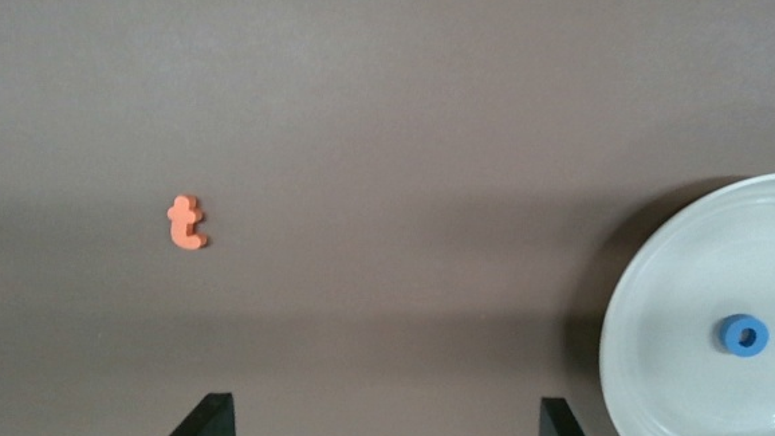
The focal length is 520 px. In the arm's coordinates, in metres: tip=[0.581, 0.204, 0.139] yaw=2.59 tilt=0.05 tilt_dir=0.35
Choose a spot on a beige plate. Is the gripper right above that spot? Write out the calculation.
Beige plate: pixel (664, 297)
Spot straight below the gripper: (412, 282)
Offset right in the image: about 0.146 m
Offset up in the image: about -0.008 m
Image right, in the arm's axes = (cos(yaw), sin(yaw)) = (cos(2.59), sin(2.59)) = (-0.852, 0.524)
Image up, in the arm's axes = (-sin(yaw), cos(yaw)) = (-0.524, -0.852)
Move = offset right * image right + offset up * image up = 0.146 * (-0.852, 0.524) + (-0.008) * (-0.524, -0.852) = (-0.120, 0.083) m
Target = tip + move = (0.581, 0.204) + (-0.120, 0.083) = (0.461, 0.287) m
Distance to move = sqrt((-0.120)^2 + 0.083^2) = 0.146 m
Lined up (within 0.02 m)? 0.146 >= 0.02, so no
